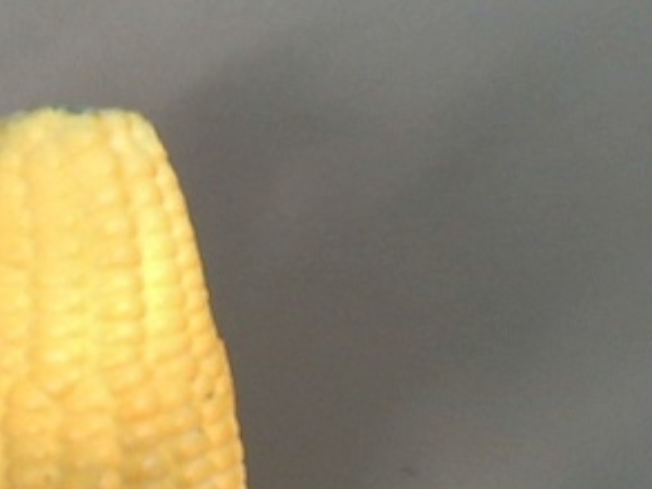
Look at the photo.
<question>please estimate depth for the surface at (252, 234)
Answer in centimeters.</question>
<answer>24.8 centimeters</answer>
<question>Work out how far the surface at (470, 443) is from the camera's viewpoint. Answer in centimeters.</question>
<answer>28.0 centimeters</answer>
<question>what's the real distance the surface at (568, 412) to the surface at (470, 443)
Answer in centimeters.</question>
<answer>3.5 centimeters</answer>
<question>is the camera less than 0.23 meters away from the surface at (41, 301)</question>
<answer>yep</answer>
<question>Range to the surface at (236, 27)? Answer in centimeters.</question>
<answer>24.2 centimeters</answer>
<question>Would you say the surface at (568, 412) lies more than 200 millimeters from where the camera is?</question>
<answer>yep</answer>
